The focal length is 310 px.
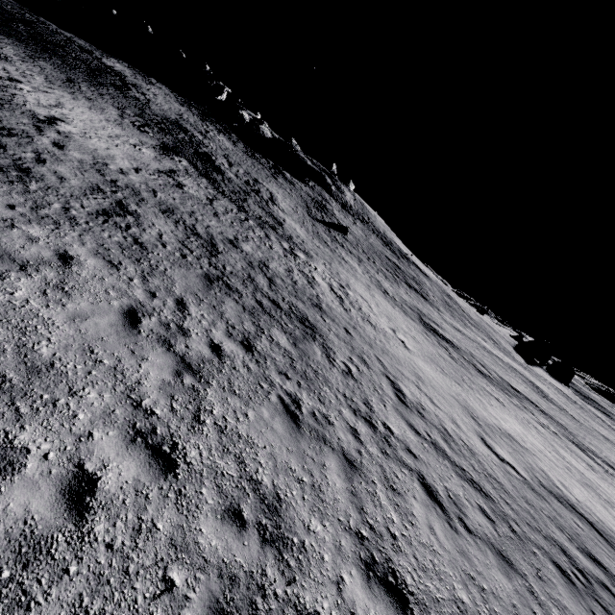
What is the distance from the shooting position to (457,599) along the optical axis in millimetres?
5312

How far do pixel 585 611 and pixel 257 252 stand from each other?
16746 millimetres

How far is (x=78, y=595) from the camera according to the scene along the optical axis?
115 inches

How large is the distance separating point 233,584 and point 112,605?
128 centimetres

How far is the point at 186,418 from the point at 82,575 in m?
2.38

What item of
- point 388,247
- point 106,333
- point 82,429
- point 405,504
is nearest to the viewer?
point 82,429

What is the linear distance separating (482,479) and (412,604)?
6307 mm

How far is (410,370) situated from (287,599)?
12.5 meters

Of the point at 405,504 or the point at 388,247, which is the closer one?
the point at 405,504

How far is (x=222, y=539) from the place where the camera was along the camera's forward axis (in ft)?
13.2

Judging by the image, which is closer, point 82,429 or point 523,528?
point 82,429

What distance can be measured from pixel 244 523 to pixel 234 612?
970mm

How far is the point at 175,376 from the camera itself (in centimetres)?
600

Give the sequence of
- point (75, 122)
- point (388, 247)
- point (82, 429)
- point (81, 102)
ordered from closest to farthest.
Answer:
1. point (82, 429)
2. point (75, 122)
3. point (81, 102)
4. point (388, 247)

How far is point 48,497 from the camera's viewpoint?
11.1 ft

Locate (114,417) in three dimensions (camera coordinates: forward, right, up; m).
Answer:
(4.59, -2.88, -1.64)

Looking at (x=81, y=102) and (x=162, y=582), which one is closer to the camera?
(x=162, y=582)

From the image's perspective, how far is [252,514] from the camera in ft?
14.8

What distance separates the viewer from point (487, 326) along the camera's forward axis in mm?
68312

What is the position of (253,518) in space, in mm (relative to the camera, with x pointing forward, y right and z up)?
(4484, -792, -3076)

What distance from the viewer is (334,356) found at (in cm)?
1122

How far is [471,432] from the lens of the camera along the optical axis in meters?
12.6

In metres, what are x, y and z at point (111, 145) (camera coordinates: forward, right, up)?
(18.06, -11.49, 9.51)
